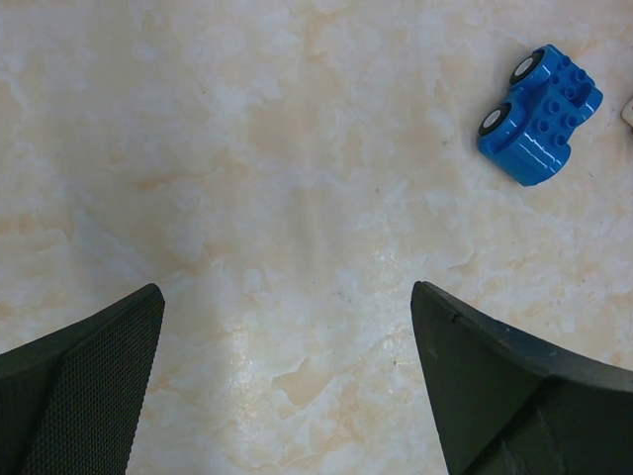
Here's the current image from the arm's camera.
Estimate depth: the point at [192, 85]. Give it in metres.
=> 0.276 metres.
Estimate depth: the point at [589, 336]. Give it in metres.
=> 0.355 metres.
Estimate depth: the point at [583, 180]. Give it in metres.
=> 0.352 metres.
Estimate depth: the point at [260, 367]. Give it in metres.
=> 0.288 metres.
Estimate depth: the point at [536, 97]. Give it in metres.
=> 0.305 metres.
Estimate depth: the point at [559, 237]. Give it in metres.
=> 0.347 metres.
